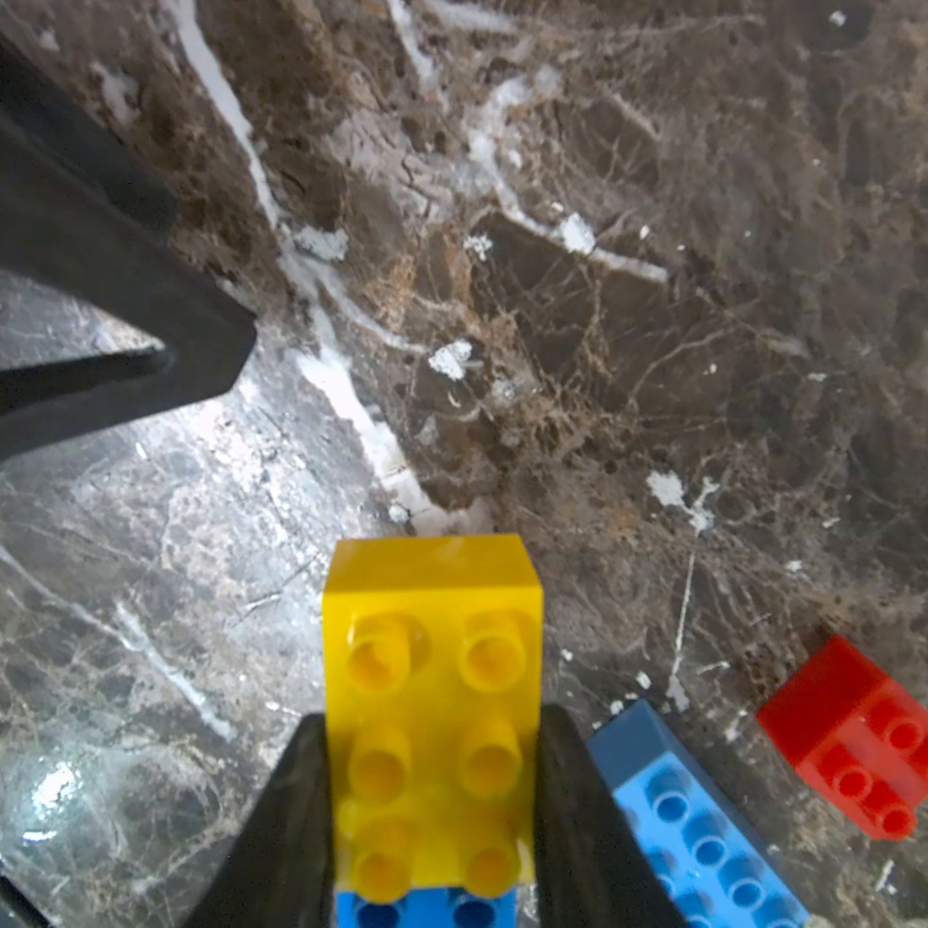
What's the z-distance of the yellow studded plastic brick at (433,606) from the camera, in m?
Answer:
The yellow studded plastic brick at (433,606) lies at roughly 0.081 m from the camera.
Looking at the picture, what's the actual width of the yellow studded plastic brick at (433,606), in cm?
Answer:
A gripper closing on the yellow studded plastic brick at (433,606) needs an opening of about 3.1 cm.
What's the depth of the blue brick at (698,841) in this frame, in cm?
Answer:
The camera is separated from the blue brick at (698,841) by 13.9 cm.
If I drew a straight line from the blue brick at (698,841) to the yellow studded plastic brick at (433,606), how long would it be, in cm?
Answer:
The yellow studded plastic brick at (433,606) lies at a distance from the blue brick at (698,841) of about 11.3 cm.
